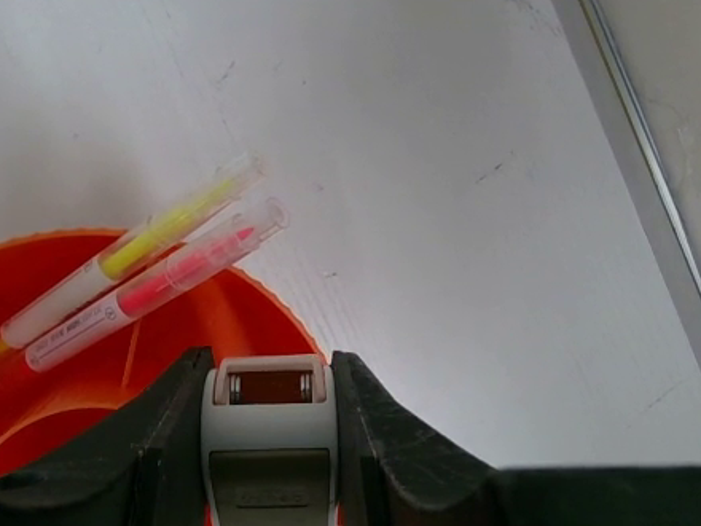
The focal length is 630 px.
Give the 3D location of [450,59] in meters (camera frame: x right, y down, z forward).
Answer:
(0.046, -0.095, 0.300)

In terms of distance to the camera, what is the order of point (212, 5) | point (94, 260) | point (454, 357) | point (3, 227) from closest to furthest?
point (94, 260) < point (3, 227) < point (212, 5) < point (454, 357)

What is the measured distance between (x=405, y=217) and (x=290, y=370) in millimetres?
178

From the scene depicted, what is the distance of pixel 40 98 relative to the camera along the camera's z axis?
24.8 cm

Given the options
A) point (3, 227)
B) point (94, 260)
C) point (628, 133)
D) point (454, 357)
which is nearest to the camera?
point (94, 260)

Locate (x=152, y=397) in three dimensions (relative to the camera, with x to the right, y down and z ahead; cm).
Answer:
(-3.4, 2.3, 10.4)

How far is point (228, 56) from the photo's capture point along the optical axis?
270mm

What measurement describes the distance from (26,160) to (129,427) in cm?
19.5

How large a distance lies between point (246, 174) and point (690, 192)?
0.232 m

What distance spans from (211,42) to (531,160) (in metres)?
0.160

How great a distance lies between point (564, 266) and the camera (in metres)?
0.315

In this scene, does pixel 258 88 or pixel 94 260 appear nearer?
pixel 94 260

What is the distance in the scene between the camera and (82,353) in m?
0.173

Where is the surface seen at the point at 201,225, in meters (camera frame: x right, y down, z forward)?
(-0.037, -0.009, 0.151)

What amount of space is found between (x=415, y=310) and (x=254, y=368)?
17.7 centimetres

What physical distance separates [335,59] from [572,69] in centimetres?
12.1

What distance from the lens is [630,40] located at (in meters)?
0.330

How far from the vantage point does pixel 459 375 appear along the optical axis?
0.298 meters

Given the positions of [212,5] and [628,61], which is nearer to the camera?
[212,5]

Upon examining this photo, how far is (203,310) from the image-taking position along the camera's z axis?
0.187m

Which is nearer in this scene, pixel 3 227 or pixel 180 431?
pixel 180 431

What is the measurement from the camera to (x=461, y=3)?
302mm

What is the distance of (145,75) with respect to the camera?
0.260 metres
